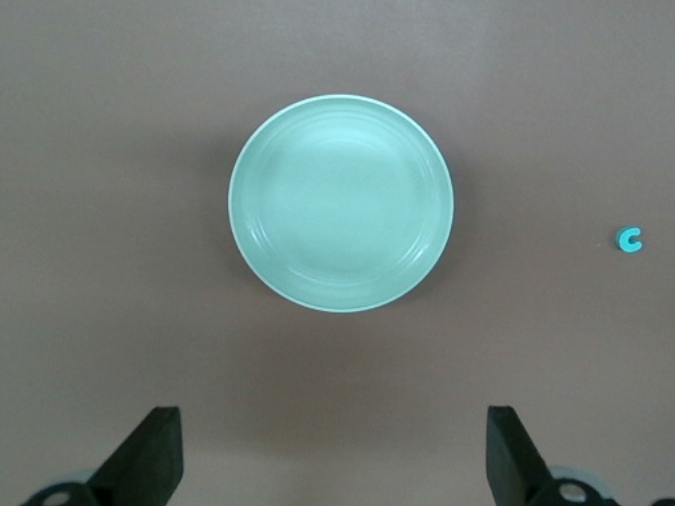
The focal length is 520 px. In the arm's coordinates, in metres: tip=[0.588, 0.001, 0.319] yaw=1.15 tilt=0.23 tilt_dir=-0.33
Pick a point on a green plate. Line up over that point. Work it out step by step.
Green plate: pixel (342, 190)
Spot straight below the gripper: (348, 182)
Gap right in the image ≈ -0.007 m
Gap up in the image ≈ -0.007 m
Image right, in the arm's axes = (cos(yaw), sin(yaw)) = (cos(1.15), sin(1.15)) = (0.408, 0.913)
Image up, in the arm's axes = (-sin(yaw), cos(yaw)) = (-0.913, 0.408)
Move = gap right · image right + gap up · image up = -0.007 · (0.408, 0.913) + (-0.007) · (-0.913, 0.408) = (0.004, -0.009) m
Goal = tip + move = (0.588, 0.001) + (0.004, -0.009) = (0.592, -0.008) m
Distance to move = √(0.004² + (-0.009)²) = 0.010 m
Already lined up (within 0.02 m)? 0.010 < 0.02, so yes
